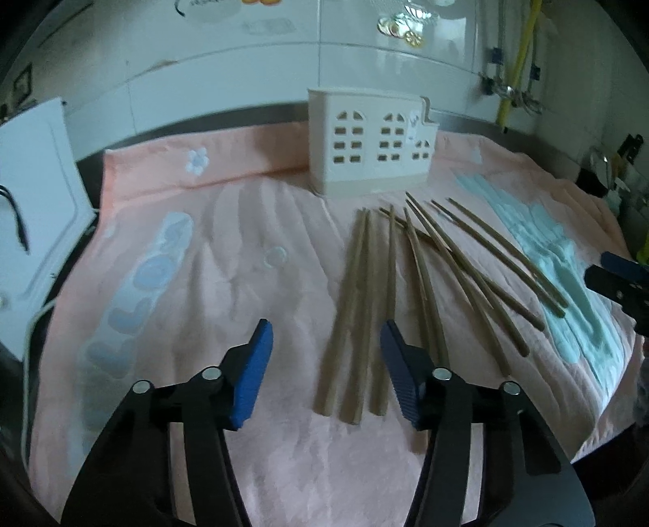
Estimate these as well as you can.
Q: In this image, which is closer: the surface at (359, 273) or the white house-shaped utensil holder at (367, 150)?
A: surface at (359, 273)
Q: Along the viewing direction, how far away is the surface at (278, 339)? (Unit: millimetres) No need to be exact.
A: 174
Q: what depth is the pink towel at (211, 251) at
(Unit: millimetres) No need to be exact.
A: 243
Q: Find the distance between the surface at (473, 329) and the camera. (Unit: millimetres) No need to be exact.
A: 179
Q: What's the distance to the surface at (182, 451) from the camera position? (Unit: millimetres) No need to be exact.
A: 103
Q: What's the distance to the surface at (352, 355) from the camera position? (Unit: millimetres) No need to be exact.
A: 166
